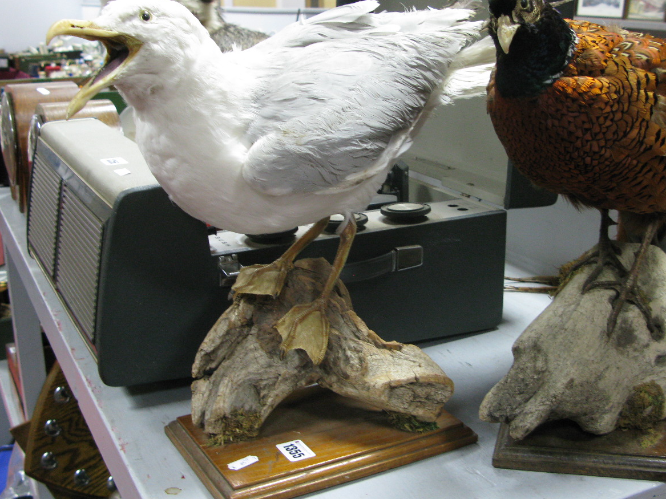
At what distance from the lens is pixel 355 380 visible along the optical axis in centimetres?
90

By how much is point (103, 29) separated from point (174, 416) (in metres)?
0.53

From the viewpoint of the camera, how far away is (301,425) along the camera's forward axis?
952mm

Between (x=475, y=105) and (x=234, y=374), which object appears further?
(x=475, y=105)

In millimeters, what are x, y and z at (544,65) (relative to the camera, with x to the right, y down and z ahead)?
(214, -185, 721)

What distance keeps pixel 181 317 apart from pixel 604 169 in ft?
1.92

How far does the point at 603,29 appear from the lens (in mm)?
803

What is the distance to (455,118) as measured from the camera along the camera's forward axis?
53.3 inches

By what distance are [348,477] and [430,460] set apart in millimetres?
110

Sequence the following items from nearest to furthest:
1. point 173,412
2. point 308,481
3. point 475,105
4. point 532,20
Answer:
point 532,20
point 308,481
point 173,412
point 475,105

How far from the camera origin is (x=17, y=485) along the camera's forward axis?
1879 millimetres

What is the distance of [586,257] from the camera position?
0.96 meters

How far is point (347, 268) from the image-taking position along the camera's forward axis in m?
1.03

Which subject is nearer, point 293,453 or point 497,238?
point 293,453

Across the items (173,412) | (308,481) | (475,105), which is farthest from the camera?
(475,105)

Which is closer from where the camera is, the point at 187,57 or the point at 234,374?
the point at 187,57

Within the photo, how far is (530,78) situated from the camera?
727 millimetres

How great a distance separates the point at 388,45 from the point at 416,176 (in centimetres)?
65

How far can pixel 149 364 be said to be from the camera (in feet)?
3.35

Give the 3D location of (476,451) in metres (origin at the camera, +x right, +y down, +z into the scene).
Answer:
(0.18, 0.25, 0.92)

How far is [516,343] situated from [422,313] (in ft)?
0.86

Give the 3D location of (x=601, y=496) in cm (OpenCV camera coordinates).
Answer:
(30, 28, 81)

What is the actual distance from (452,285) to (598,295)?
0.31m
